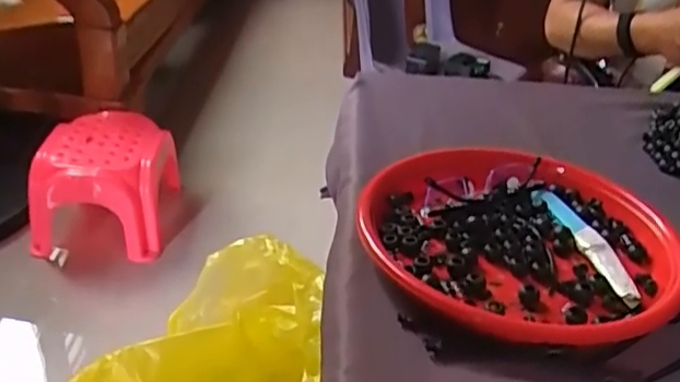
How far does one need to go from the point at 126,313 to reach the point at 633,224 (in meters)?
1.115

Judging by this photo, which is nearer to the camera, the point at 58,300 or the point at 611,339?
the point at 611,339

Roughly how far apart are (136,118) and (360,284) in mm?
1026

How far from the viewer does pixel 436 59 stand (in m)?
1.830

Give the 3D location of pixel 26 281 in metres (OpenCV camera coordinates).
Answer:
(-0.643, 0.185, 1.370)

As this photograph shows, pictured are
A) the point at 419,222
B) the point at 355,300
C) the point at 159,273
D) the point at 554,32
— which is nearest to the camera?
the point at 355,300

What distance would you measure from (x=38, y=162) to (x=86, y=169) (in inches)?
4.12

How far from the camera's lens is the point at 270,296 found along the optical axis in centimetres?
68.0

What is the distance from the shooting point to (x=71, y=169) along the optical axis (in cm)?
129.2

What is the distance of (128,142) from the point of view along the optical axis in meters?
1.435

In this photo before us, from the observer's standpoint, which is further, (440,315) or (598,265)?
(598,265)

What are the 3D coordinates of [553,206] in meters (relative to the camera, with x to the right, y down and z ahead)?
(0.196, 0.015, 0.611)

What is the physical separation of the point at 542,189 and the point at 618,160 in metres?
0.190

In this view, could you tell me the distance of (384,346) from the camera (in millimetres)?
451

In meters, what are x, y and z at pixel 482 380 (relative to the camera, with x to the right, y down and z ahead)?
(0.093, 0.123, 0.434)

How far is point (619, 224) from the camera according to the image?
59.5 cm

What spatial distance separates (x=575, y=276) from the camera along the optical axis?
0.530 m

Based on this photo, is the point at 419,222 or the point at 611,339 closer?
the point at 611,339

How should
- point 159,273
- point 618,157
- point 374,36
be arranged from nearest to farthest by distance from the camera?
point 618,157 → point 159,273 → point 374,36

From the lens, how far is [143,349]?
0.550 meters

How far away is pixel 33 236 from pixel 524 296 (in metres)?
1.137

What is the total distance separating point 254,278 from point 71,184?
0.719 meters

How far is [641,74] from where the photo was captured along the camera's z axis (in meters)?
1.178
